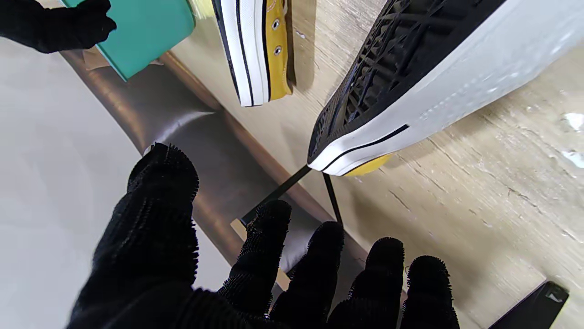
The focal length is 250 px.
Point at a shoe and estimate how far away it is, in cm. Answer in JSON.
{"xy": [250, 18], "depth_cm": 20.1}
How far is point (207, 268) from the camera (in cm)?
48.9
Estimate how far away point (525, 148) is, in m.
0.147
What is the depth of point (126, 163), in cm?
55.5
